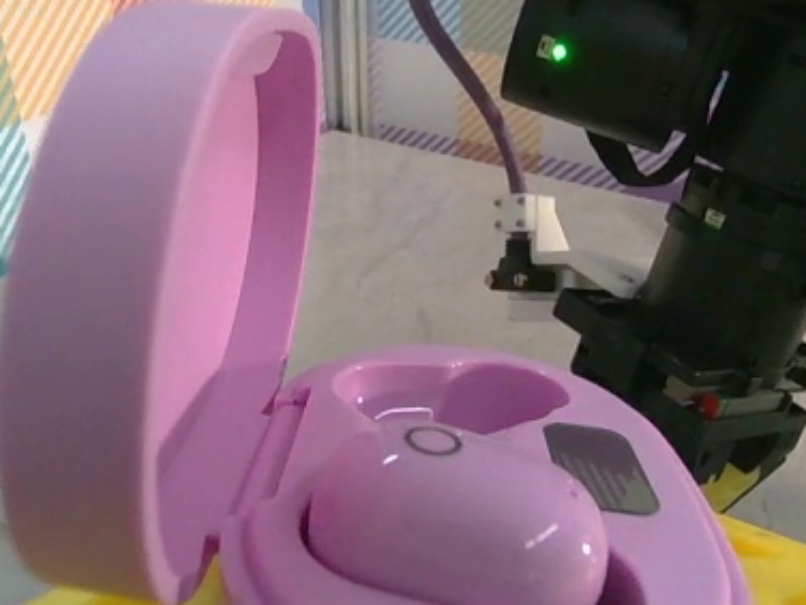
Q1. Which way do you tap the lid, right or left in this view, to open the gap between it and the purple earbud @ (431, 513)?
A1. left

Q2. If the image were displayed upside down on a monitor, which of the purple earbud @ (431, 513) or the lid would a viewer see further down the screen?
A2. the lid

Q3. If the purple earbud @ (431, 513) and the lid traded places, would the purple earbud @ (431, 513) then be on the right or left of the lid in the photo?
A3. left

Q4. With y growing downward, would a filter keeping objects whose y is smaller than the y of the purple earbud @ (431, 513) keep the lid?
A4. yes

